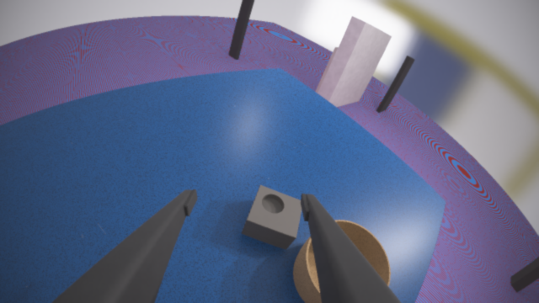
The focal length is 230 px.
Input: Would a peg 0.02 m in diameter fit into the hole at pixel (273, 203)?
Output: Yes
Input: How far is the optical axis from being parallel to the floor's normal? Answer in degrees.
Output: About 51 deg
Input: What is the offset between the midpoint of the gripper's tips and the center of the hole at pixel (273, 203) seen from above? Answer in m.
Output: About 0.10 m
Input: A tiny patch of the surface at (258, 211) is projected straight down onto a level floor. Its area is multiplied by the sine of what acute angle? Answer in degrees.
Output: About 90 deg
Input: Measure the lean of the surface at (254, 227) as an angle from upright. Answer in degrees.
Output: About 1 deg
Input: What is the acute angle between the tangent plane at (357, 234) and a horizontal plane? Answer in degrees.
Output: About 88 deg
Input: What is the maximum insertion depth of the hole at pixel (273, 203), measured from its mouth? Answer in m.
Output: About 0.01 m
